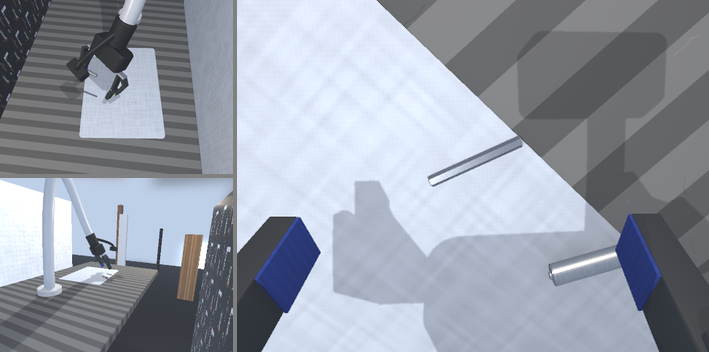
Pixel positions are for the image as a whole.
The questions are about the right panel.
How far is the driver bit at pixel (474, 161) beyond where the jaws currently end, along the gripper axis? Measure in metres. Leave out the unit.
0.042
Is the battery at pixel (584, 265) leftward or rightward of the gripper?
right
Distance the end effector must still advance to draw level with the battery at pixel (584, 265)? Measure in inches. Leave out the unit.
0.7
